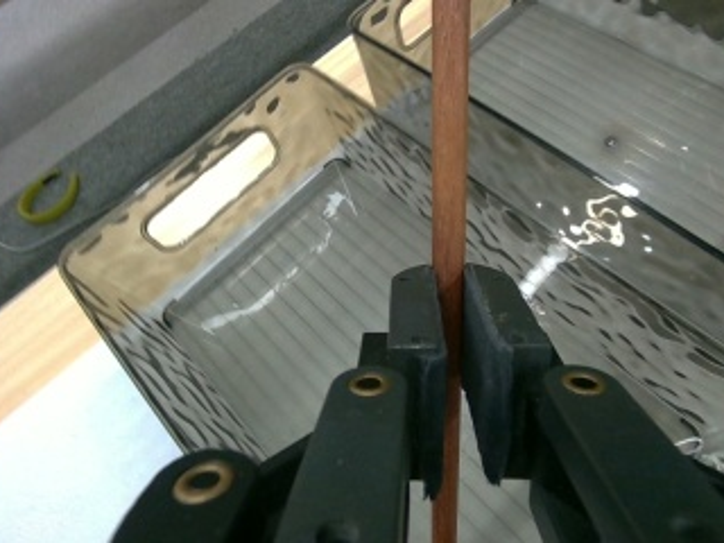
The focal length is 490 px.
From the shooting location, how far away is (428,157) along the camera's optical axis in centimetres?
22.4

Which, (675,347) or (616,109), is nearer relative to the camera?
(675,347)

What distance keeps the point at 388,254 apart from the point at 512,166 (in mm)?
87

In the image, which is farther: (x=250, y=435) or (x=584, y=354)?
(x=250, y=435)

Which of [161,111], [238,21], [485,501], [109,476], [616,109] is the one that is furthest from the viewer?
[238,21]

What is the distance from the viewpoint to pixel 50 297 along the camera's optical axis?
1.113ft

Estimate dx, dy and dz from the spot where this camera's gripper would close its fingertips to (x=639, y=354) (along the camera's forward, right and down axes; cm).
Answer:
(8.5, 9.7, 2.7)

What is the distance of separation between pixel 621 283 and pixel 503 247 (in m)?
0.064

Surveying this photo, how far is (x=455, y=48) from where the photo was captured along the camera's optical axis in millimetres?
84

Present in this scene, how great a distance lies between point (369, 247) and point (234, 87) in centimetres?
140.6

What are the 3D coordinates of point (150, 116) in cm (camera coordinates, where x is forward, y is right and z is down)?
(154.8, -63.4, -47.0)

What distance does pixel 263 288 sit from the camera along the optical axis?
0.293m

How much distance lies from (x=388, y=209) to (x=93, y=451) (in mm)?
207

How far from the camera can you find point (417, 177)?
0.824 ft

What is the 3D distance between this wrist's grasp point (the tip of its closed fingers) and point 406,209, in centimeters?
18.5

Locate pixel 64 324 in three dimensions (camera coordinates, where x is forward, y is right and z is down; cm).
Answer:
(32.7, -18.6, 3.3)

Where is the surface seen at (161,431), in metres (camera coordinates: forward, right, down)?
(0.270, -0.105, 0.084)

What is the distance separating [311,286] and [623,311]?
0.167 meters

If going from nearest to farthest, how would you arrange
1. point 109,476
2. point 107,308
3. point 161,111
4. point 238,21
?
point 107,308 → point 109,476 → point 161,111 → point 238,21

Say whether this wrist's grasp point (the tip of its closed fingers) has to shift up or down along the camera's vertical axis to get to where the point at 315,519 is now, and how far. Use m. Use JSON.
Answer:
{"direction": "down", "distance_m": 0.016}

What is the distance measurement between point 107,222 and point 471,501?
0.696ft

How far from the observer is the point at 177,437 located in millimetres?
184

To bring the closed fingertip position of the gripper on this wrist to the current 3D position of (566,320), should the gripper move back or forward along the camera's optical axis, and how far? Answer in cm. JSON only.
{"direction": "forward", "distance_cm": 11.6}

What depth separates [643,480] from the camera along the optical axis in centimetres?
4.8

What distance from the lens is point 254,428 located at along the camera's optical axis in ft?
0.843

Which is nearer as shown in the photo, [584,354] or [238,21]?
[584,354]

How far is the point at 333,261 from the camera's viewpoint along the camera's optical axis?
29.0cm
